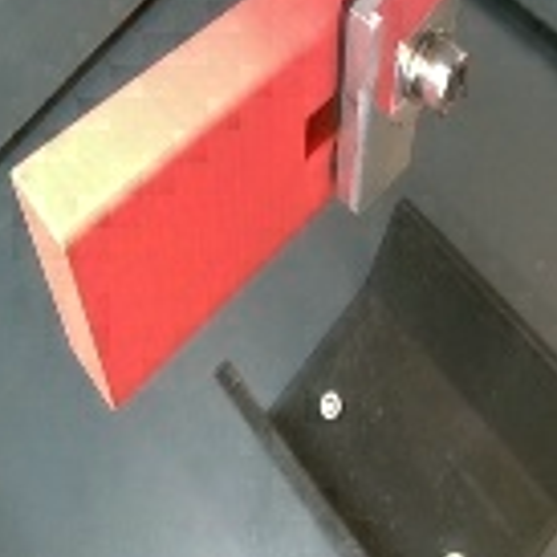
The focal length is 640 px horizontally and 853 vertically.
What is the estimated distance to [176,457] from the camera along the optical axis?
31.7 centimetres

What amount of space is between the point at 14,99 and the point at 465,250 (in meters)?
0.272

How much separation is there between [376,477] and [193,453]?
0.297 ft

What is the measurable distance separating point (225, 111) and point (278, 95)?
0.039 ft

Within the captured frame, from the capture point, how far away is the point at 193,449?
0.317 meters

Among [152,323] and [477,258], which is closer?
[152,323]

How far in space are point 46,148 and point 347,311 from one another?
0.225 m

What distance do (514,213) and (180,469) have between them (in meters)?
0.193

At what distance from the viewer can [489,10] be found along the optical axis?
0.361m

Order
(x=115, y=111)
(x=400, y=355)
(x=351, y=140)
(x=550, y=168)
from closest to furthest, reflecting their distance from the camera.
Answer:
1. (x=115, y=111)
2. (x=351, y=140)
3. (x=400, y=355)
4. (x=550, y=168)

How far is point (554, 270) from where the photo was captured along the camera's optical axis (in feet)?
1.011

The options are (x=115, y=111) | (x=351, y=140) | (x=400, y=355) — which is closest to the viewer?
(x=115, y=111)

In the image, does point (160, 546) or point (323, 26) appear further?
point (160, 546)

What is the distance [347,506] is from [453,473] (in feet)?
0.159

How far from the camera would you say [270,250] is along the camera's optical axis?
13.5cm

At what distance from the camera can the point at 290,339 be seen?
12.76 inches

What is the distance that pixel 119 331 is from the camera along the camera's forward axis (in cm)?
11.3

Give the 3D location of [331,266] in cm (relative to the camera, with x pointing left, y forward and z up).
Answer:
(-2.8, 33.2, 0.5)

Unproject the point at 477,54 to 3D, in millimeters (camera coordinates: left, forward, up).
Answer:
(-112, 354, 95)

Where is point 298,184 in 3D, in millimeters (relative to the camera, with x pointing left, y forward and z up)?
(-4, 132, 15)

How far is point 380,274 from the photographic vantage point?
1.016 feet

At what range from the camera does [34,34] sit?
1.258ft

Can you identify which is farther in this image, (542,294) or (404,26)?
(542,294)
